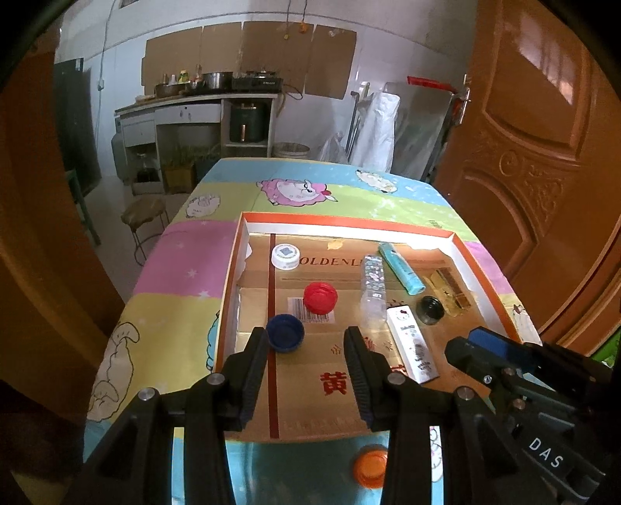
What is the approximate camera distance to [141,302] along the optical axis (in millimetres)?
190

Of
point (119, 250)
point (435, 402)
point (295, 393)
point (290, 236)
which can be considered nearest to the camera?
point (435, 402)

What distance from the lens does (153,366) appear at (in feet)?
0.498

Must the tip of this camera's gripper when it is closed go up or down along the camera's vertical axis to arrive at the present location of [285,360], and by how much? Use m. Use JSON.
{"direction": "down", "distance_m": 0.035}

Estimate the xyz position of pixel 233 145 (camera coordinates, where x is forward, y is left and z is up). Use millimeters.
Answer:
(1393, 499, 849)

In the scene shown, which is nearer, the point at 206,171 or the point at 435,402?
the point at 435,402

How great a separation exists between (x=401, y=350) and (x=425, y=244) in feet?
0.601

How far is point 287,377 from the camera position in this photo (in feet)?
0.552

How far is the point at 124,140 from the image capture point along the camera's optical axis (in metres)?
1.166

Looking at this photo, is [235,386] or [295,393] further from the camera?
[295,393]

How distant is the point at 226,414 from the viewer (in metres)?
0.065

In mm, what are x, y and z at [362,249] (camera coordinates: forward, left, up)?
(286, -66, 26)

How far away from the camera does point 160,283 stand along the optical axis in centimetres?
21.0

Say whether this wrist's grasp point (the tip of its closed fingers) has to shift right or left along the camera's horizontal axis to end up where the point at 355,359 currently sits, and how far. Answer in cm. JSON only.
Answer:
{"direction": "right", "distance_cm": 2.1}

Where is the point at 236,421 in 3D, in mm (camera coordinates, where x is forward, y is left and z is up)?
(65, 23, -49)

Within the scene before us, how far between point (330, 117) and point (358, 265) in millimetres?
1845

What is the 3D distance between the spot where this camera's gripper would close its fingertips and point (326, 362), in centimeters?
6.4

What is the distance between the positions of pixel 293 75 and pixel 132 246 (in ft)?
5.464

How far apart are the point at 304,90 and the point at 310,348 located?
1.972 metres

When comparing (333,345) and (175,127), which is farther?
(175,127)

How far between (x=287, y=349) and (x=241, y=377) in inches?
3.92

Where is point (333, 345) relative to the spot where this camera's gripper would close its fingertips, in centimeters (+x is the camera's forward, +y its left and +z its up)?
(6.2, -2.2, -2.7)

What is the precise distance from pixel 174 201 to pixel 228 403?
5.792ft

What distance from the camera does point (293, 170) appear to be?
17.69 inches

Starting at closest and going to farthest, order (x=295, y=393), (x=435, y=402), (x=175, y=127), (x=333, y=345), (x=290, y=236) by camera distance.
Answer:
(x=435, y=402) < (x=295, y=393) < (x=333, y=345) < (x=290, y=236) < (x=175, y=127)

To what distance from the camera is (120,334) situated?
160mm

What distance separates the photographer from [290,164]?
1.562ft
